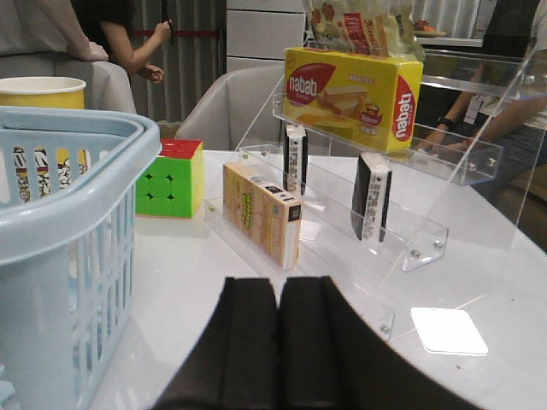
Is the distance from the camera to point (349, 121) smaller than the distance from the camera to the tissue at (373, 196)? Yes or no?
No
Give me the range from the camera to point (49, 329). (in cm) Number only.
24
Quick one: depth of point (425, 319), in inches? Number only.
17
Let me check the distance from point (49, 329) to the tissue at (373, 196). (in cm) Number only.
28
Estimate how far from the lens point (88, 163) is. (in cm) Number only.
39
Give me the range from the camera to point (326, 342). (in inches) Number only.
3
